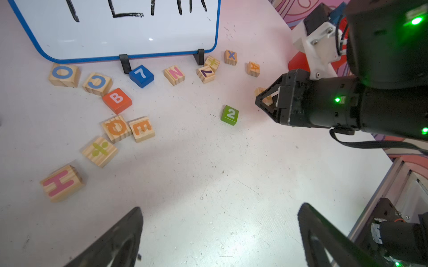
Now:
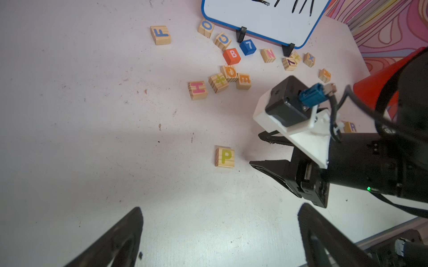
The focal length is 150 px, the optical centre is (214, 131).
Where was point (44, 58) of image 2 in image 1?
out of view
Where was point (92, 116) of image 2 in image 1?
out of view
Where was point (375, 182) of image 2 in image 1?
moved
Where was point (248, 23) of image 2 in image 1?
[127, 47]
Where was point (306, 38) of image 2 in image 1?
[215, 36]
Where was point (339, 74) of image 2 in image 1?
[270, 59]
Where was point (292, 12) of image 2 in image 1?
[181, 13]
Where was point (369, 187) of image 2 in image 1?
moved
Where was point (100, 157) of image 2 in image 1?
out of view
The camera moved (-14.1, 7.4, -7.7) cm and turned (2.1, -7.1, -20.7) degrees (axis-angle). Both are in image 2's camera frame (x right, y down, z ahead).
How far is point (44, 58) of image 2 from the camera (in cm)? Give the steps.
Same point in image 1: out of view, so can't triangulate
Estimated depth ≈ 21.6 cm
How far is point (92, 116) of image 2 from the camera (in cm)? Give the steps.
Same point in image 1: out of view, so can't triangulate
Estimated depth ≈ 21.5 cm
